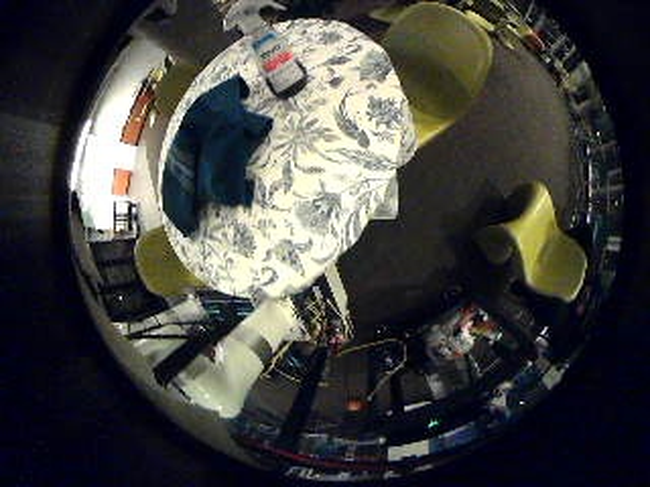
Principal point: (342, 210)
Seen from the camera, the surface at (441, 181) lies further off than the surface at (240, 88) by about 30.8 inches.
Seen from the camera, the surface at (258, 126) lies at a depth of 9.6 inches.
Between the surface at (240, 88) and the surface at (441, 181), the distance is 50.1 inches.
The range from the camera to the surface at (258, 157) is 11.3 inches.
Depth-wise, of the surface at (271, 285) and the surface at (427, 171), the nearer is the surface at (271, 285).
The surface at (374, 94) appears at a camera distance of 10.4 inches.
